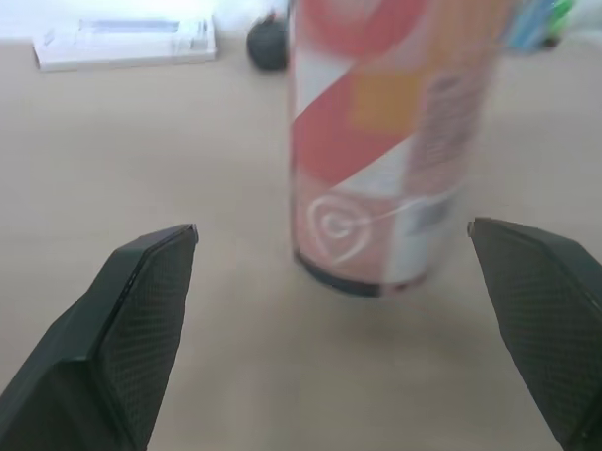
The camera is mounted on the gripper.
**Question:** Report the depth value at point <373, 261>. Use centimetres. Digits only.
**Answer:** 14.4

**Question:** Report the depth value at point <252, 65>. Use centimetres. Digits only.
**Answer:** 42.3

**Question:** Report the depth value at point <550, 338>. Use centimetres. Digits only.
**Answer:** 7.1

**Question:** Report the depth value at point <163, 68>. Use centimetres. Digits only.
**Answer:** 41.0

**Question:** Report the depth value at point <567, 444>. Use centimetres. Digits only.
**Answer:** 6.7

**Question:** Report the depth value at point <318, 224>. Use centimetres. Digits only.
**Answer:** 14.2

